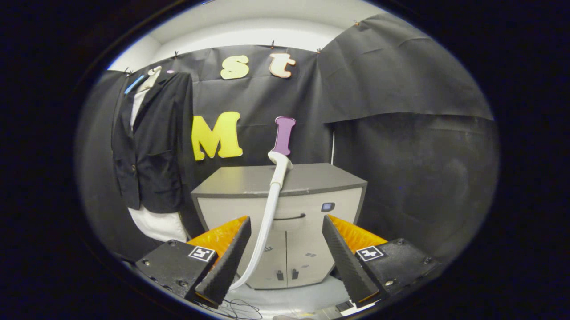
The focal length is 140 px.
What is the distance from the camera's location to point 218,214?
33.1 centimetres

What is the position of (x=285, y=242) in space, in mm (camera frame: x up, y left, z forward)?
(-294, 12, 383)

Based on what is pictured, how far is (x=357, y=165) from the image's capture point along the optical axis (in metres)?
0.696

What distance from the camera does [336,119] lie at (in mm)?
732

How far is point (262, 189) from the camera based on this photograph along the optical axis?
349 millimetres

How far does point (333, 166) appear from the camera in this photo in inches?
22.89

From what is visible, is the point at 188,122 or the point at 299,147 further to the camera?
the point at 299,147

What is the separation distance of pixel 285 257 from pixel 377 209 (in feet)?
1.562

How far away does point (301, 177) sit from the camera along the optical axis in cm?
44.8

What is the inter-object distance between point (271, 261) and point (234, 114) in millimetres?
891

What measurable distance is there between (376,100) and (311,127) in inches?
19.29

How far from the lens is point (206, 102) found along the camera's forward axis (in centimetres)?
72.2

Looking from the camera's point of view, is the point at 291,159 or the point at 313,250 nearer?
the point at 313,250

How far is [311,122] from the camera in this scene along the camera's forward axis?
88.5 centimetres

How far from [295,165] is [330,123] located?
0.468m

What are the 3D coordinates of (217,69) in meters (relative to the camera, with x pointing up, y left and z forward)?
(0.721, 0.485, 0.678)

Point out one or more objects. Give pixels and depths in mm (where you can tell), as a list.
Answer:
- dark jacket (151, 151)
- grey cabinet (311, 178): 438 mm
- white shirt (158, 224)

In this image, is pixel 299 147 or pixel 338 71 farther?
pixel 299 147
